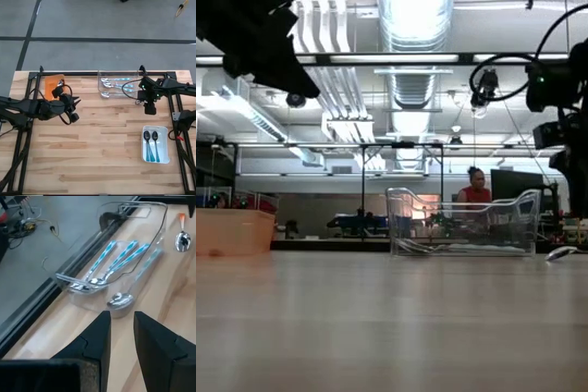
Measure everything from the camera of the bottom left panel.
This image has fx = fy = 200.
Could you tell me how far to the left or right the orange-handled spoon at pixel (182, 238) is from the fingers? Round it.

Right 18 cm.

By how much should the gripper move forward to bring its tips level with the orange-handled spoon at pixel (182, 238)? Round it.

38 cm.

